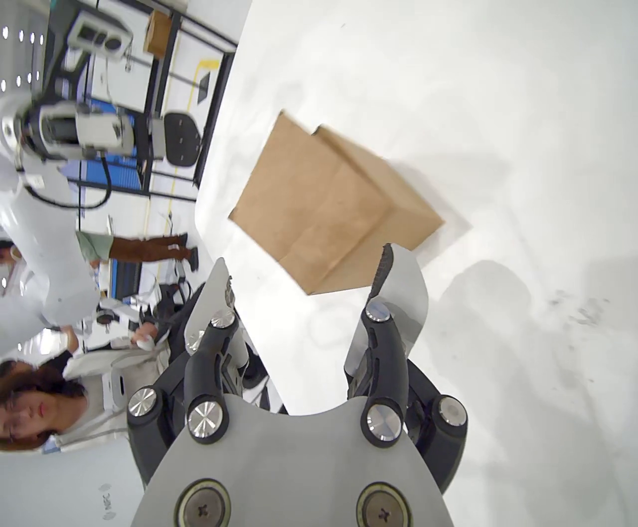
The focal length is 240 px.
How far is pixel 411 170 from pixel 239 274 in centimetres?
31.2

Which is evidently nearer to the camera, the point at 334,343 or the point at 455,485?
the point at 455,485

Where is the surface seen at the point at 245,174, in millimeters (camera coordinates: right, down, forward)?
(-104, -135, 398)

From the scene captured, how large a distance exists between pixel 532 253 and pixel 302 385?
0.256 metres

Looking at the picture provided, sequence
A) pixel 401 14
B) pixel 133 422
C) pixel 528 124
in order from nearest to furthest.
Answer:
pixel 133 422 < pixel 528 124 < pixel 401 14

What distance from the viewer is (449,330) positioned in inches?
6.51

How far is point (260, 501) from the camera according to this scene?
0.045 meters

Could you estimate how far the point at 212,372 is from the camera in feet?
0.230

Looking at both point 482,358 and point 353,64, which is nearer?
point 482,358

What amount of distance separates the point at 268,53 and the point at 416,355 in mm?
451

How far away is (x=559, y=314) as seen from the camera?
12.1 centimetres

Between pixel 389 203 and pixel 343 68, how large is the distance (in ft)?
0.693

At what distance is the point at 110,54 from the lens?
8.75 inches

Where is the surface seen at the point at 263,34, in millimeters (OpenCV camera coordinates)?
(-70, -355, 365)

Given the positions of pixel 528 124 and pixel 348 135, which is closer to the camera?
pixel 528 124

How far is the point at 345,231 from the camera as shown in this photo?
0.134m

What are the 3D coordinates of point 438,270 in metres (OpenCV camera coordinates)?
(0.096, 0.011, 0.173)

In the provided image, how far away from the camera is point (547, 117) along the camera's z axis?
0.125 metres

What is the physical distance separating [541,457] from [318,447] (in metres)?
0.168

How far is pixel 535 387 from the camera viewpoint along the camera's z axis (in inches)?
5.01

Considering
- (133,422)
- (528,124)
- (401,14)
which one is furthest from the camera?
(401,14)

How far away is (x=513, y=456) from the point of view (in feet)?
0.432

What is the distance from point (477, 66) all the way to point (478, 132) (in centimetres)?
4.8
